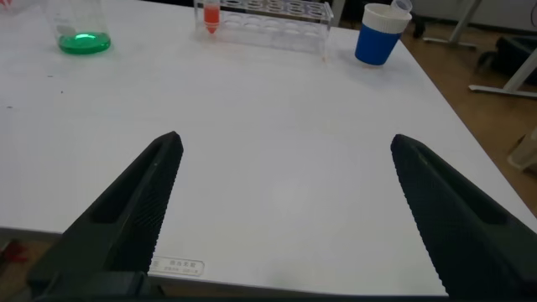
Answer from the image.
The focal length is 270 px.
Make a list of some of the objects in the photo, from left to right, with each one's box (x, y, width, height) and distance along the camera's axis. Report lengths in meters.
glass beaker: [42, 0, 69, 55]; 0.392 m
blue and white cup: [355, 3, 57, 62]; 0.448 m

